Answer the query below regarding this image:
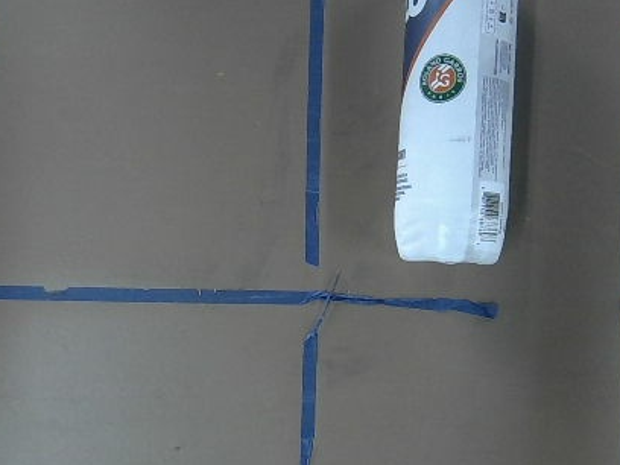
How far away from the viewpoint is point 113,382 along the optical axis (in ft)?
1.62

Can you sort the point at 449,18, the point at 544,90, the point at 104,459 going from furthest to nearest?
the point at 544,90 > the point at 104,459 > the point at 449,18

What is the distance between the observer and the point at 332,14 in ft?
1.70

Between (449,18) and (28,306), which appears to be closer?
(449,18)

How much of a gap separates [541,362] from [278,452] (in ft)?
0.66

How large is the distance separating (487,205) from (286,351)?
6.85 inches

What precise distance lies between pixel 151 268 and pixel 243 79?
0.15 meters

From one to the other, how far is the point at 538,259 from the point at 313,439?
210 mm

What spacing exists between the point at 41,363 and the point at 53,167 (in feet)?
0.46

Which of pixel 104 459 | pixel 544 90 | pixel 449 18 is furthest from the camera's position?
pixel 544 90

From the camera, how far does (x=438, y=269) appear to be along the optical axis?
20.18 inches

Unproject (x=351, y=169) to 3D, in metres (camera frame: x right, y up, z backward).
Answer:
(0.030, 0.045, -0.513)

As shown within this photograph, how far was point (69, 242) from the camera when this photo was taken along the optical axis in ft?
1.64

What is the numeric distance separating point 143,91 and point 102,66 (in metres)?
0.03

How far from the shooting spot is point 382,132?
516 millimetres

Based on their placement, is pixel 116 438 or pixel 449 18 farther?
pixel 116 438

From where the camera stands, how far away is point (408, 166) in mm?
455

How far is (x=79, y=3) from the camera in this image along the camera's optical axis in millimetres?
508

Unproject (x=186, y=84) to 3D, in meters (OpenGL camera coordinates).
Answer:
(-0.089, 0.106, -0.509)

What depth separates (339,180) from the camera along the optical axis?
0.51 m

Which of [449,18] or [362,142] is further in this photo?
[362,142]

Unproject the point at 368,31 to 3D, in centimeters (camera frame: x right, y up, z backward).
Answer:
(4.2, 14.6, -51.9)

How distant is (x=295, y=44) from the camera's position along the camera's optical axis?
0.52 metres
